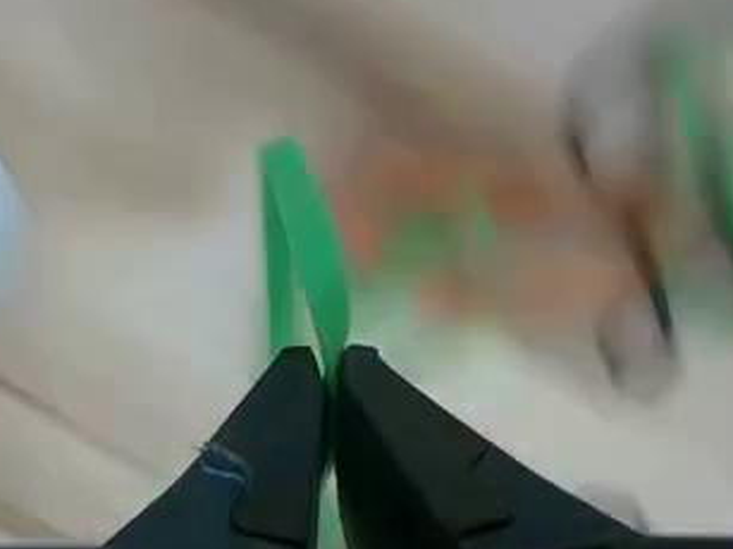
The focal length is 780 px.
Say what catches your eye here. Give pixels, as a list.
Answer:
- green band (304,261)

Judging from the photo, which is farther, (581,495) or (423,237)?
(581,495)

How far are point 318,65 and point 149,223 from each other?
58 millimetres

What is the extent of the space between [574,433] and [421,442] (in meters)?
0.151

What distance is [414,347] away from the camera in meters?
0.208

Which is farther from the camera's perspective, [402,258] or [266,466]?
[402,258]

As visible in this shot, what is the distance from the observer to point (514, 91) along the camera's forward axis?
190 millimetres

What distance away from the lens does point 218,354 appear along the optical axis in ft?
0.679

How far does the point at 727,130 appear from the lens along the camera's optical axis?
0.195 m

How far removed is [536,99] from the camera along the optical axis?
7.50 inches

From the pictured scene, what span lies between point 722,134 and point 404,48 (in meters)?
0.078

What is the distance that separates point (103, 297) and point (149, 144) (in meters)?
0.043

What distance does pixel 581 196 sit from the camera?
19.8 cm

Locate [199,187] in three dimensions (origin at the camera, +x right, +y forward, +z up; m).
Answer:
(-0.042, 0.193, 0.022)

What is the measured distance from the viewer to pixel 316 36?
0.183m

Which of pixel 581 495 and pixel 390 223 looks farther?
pixel 581 495

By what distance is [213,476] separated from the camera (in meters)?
0.068

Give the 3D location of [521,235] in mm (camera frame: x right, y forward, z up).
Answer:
(38, 200, 10)
